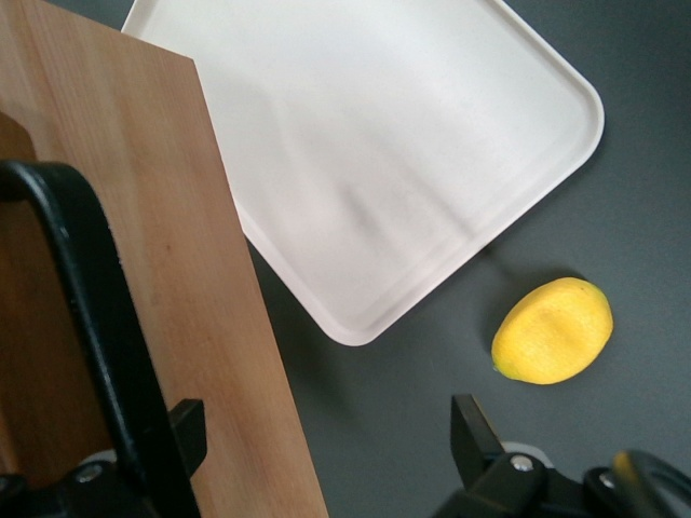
camera to the tray @ (366,150) distance pls
Measure in mm. No need to be exact. Just the number.
Answer: 327
How much distance lies between point (256,132) and the tray @ (366,150), point to point, in mm? No need to be exact. Just the number.
Answer: 105
Depth of point (607,377) minus depth of point (244,329), in mm? No need to be exact. Just the number.
Answer: 92
Taking depth into account, what's the distance between point (244,329) and point (178,263), in mm? No need to be exact. Just the number.
Answer: 45
Compute the depth of point (380,442) in camera coordinates. Measure in mm. No need to be exact. Just the number.
Answer: 378
depth from camera for point (178,263)
Measure in mm. No need to be exact. Just the number.
Answer: 174
Tell me how far it is between point (380,442) and point (483,154). Measure in mm. No need to be exact. Just the number.
Answer: 264
What is the distance between point (652,438) and point (607,377), measured point to point, in mm? No need to be exact. Just the number.
Answer: 51
